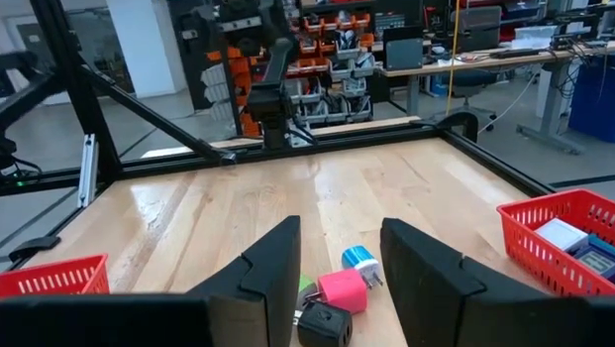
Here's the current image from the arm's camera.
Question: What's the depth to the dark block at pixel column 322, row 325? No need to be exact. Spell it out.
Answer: Twenty-six centimetres.

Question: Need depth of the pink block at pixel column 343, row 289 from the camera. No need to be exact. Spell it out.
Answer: Twenty-nine centimetres.

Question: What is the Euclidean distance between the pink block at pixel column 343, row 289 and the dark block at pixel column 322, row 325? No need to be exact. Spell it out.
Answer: Four centimetres.

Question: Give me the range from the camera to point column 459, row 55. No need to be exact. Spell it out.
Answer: Two hundred thirty-nine centimetres.

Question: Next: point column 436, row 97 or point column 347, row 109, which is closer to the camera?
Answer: Point column 347, row 109.

